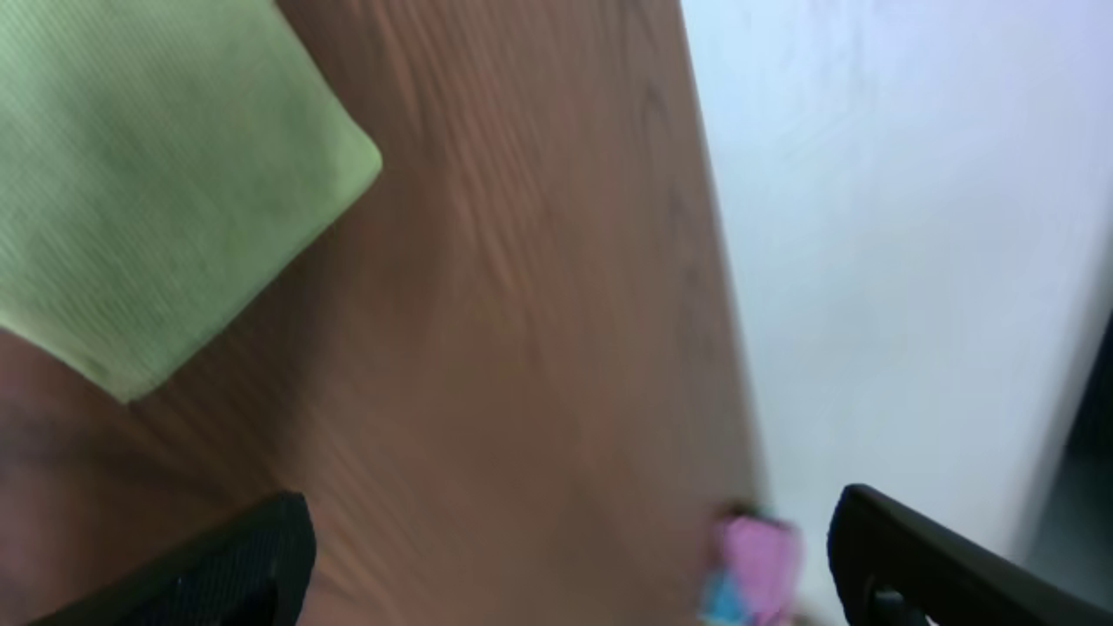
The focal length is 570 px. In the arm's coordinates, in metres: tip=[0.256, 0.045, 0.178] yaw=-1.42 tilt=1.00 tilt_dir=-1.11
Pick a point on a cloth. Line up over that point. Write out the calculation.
Cloth: pixel (186, 153)
Where the gripper would land: (147, 358)
Offset right in the picture ≈ 0.015 m
Offset up in the picture ≈ 0.065 m
Picture right, in the arm's axes = (cos(yaw), sin(yaw)) = (cos(-1.42), sin(-1.42)) = (0.150, -0.989)
Picture up, in the arm's axes = (-sin(yaw), cos(yaw)) = (0.989, 0.150)
Move = offset right × picture right + offset up × picture up = 0.015 × (0.150, -0.989) + 0.065 × (0.989, 0.150) = (0.067, -0.005) m
Target = tip + move = (0.256, 0.045) + (0.067, -0.005) = (0.323, 0.040) m
Distance to move = √(0.067² + (-0.005)²) = 0.067 m
Lined up before the move (within 0.02 m)? 0.067 ≥ 0.02, so no
